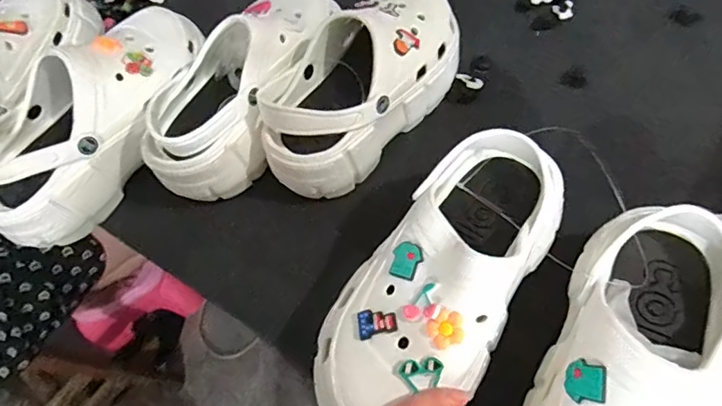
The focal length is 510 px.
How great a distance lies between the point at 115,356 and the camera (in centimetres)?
119.0

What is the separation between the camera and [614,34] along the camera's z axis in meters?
0.538

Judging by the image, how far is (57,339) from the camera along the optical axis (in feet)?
3.655

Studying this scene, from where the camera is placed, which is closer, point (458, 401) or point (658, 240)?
point (458, 401)

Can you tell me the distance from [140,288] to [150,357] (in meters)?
0.179

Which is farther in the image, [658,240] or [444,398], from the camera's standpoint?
[658,240]

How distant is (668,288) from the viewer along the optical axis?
0.343 m

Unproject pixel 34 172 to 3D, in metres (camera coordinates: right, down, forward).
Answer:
(-0.267, -0.026, 0.435)

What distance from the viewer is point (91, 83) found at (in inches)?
17.87

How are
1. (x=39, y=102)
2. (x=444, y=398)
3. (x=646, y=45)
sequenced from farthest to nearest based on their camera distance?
(x=646, y=45) → (x=39, y=102) → (x=444, y=398)

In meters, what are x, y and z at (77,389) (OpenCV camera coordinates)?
(-0.520, 0.340, 1.001)

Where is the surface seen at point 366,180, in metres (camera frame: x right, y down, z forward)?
(0.006, -0.022, 0.481)

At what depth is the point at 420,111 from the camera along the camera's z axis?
0.488 metres

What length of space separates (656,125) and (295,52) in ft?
1.151

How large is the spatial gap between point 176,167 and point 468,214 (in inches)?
9.52

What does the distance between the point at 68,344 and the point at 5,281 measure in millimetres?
483

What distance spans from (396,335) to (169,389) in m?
0.991

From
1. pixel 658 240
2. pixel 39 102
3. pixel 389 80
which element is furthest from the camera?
pixel 39 102

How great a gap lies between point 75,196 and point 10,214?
48mm

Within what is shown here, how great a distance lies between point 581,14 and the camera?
1.823 ft

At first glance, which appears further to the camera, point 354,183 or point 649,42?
point 649,42

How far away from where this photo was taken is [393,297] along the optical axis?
34.5cm

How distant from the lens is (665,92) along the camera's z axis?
0.493 m
